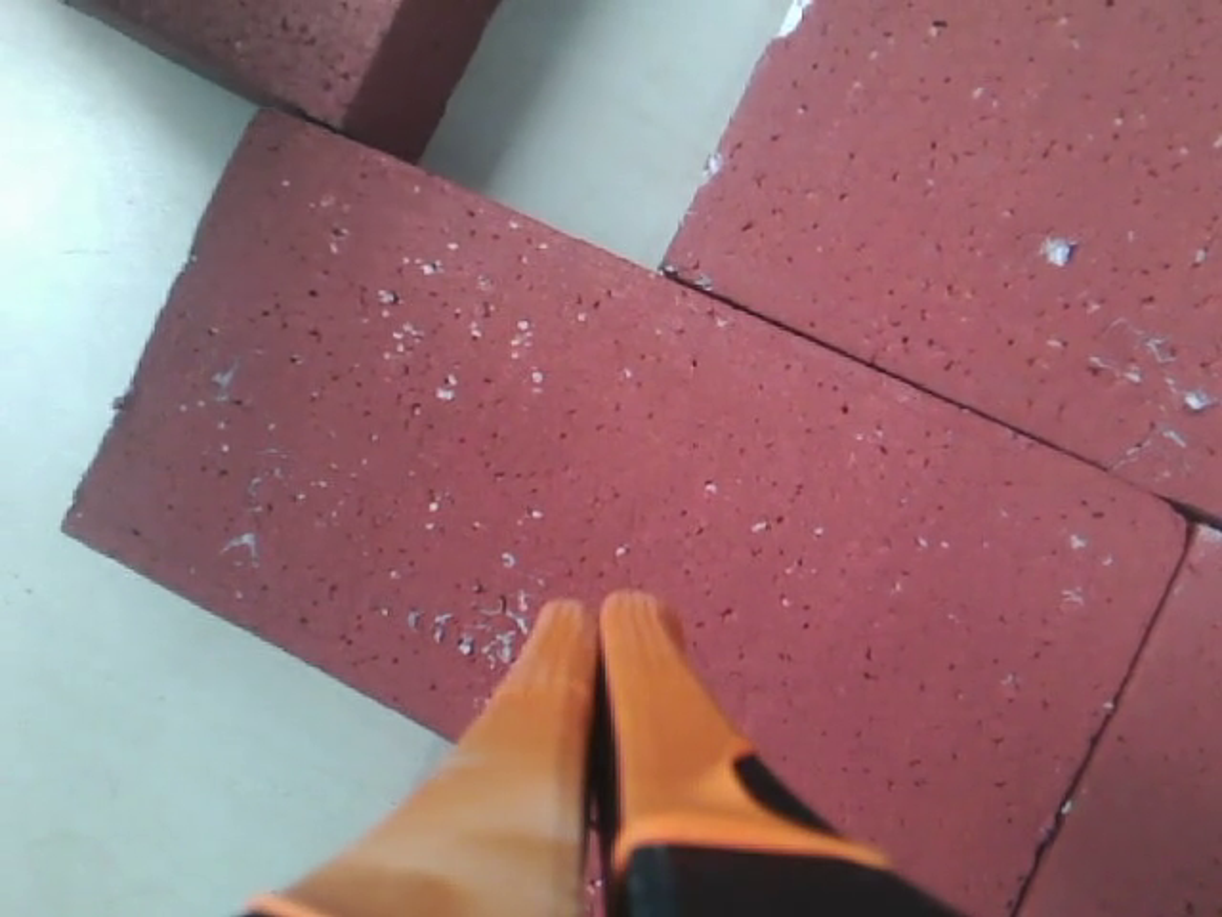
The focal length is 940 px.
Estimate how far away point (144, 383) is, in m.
0.24
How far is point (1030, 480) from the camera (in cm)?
20.6
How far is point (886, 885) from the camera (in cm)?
6.3
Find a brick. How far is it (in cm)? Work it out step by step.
Pixel: (413, 419)
Opposite edges: (155, 329), (1087, 741)
Apparent span = √((1087 - 155)² + (741 - 329)²) = 1019 px
True span ≈ 23.6 cm
Distance = focal length × true span / apparent span = 940 × 23.6 / 1019 = 21.8 cm
